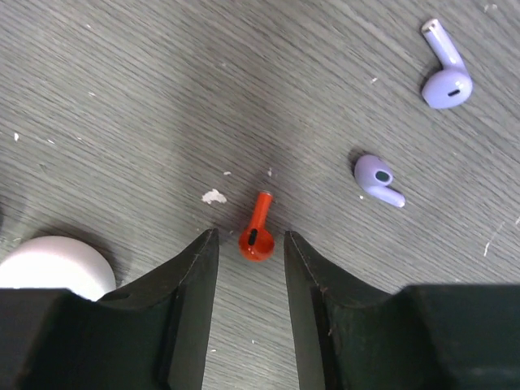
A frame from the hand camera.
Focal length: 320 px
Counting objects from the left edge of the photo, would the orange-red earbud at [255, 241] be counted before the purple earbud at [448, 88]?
yes

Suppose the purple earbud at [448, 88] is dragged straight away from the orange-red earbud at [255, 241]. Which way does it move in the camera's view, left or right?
right

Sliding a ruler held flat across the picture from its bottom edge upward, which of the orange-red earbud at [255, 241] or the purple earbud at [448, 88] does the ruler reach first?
the orange-red earbud

